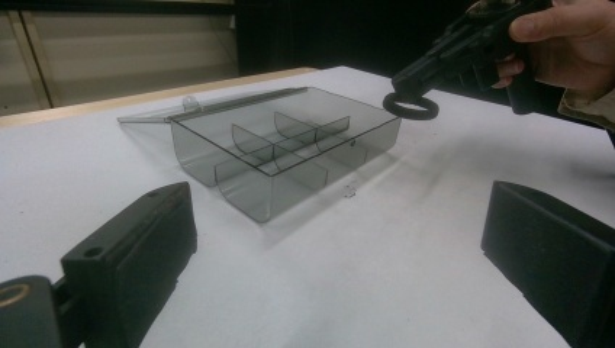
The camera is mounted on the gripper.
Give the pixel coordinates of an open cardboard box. No open cardboard box in view, so I can't say.
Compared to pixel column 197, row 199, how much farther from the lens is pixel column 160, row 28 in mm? Around 907 millimetres, I think.
